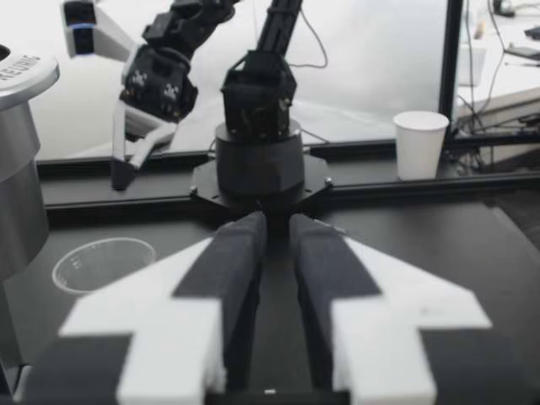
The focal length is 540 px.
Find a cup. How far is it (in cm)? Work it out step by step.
Position in the image: (420, 130)
Edges: (396, 145), (441, 145)
Span in the image = 441 − 396 = 45 px
Physical span ≈ 6.1 cm
Distance from the camera = focal length × physical span ÷ span in the image = 540 × 6.1 ÷ 45 = 73.2 cm
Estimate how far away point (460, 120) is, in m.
0.997
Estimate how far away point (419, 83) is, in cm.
92.9
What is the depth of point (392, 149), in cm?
86.4
